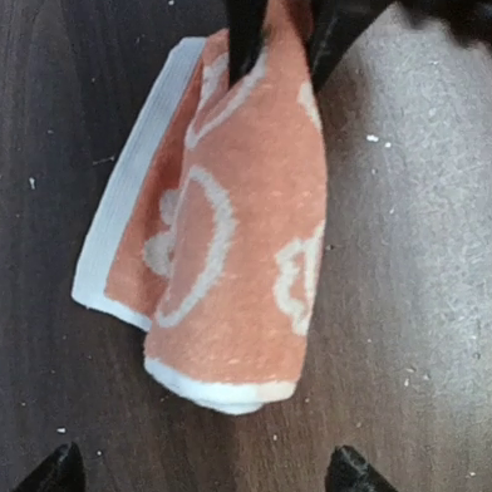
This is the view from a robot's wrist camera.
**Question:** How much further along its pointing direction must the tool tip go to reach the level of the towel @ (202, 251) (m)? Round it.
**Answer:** 0.04 metres

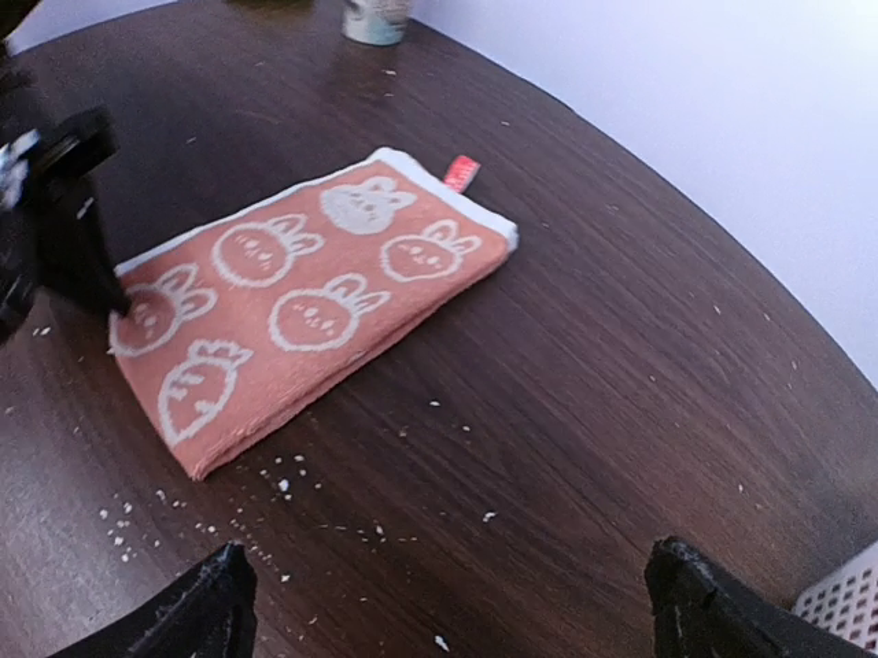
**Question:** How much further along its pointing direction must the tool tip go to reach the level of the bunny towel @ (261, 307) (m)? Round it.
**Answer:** 0.16 metres

